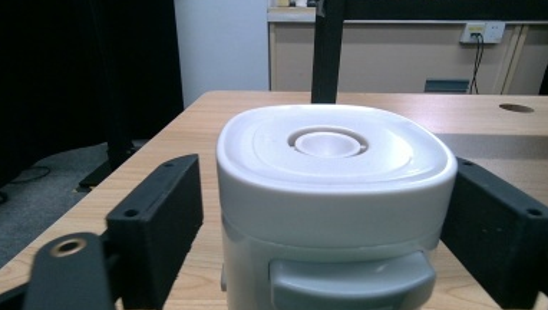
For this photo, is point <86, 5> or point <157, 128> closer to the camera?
point <86, 5>
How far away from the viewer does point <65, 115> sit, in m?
1.46 metres
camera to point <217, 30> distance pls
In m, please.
1.55 metres
